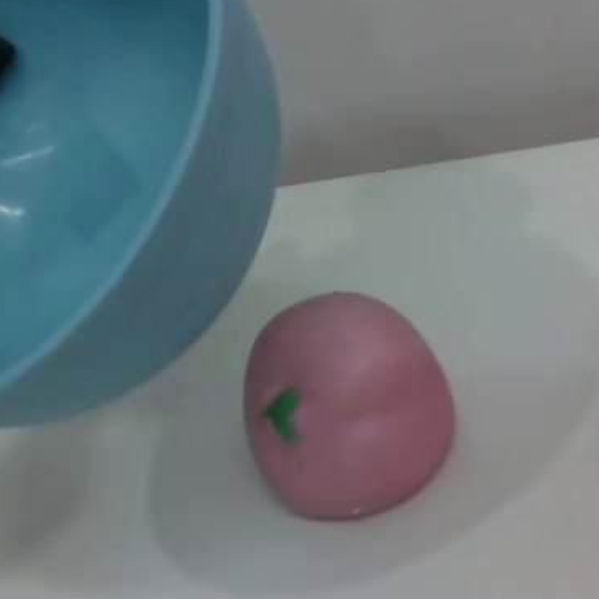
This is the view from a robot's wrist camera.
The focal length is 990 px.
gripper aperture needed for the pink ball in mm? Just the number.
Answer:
59
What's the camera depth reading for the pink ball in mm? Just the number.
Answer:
265
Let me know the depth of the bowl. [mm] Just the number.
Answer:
332
